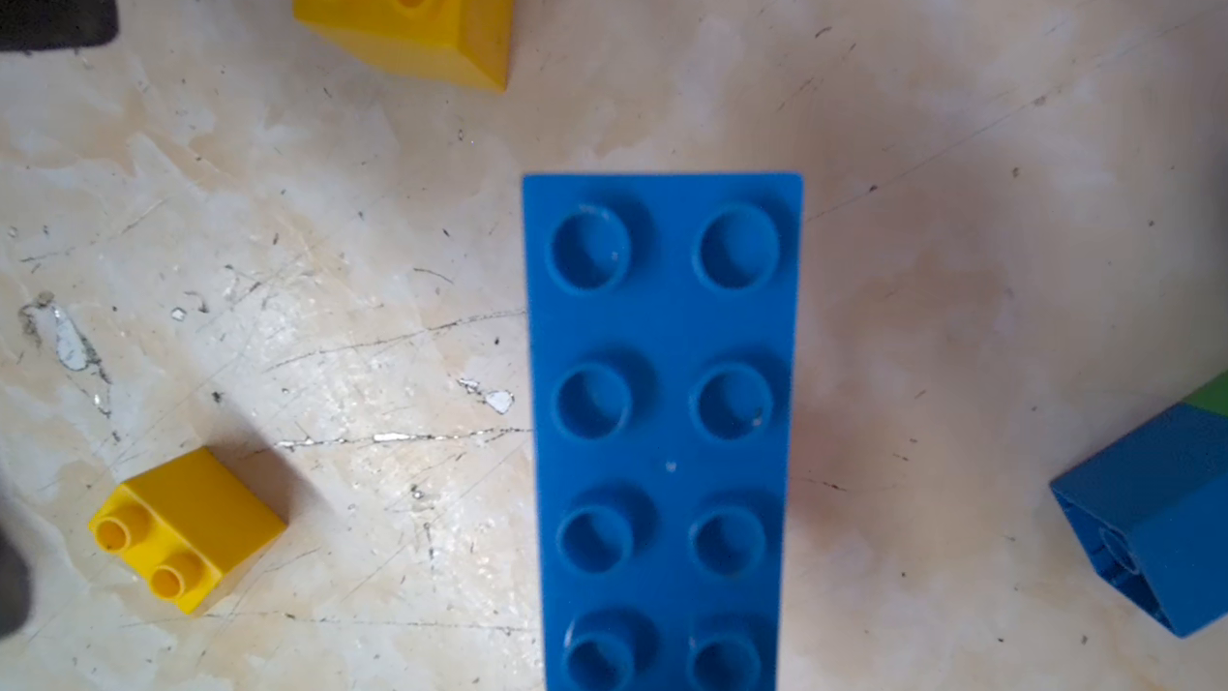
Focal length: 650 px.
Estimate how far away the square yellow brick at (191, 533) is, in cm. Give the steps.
Physical size ≈ 3.1 cm
Opposite edges: (133, 478), (231, 570)
Size in the image = √((231 - 133)² + (570 - 478)²) = 134 px
Distance from the camera = focal length × physical size / size in the image = 650 × 3.1 / 134 = 15.0 cm
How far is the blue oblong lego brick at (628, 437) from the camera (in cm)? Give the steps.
Physical size ≈ 3.1 cm
Opposite edges: (535, 437), (788, 437)
Size in the image = 788 - 535 = 253 px
Distance from the camera = focal length × physical size / size in the image = 650 × 3.1 / 253 = 8.0 cm
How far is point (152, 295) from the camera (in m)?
0.174
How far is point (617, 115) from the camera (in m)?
0.161
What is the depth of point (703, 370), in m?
0.076
